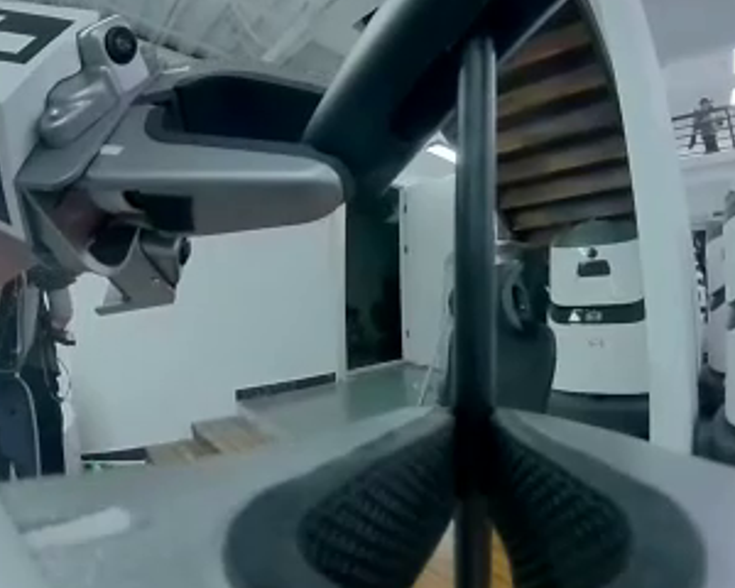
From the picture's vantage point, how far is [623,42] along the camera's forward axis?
80.5cm

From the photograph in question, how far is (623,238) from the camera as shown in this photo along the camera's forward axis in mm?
1406

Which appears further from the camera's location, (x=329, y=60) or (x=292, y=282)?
(x=292, y=282)

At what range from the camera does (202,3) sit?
197.5cm

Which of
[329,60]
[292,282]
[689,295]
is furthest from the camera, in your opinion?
[292,282]

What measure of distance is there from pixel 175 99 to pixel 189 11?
9.201ft

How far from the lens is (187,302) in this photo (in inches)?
111.11

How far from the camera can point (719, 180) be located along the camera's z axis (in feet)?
12.433

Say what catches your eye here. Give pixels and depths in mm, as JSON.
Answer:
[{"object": "thin lamp stem", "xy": [476, 292], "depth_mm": 102}]

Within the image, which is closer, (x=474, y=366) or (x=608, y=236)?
(x=474, y=366)

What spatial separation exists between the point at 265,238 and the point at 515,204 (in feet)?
6.859

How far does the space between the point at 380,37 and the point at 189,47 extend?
325.0 cm

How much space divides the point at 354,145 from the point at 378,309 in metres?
3.850

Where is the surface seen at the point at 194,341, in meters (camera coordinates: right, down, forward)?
(-1.301, 0.376, 2.857)

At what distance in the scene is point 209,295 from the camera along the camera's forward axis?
2.917m

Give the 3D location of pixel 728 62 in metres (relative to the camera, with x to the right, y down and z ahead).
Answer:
(5.883, -3.784, 3.448)

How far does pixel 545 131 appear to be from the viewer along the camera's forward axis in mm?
2044

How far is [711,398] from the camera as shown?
1.381m
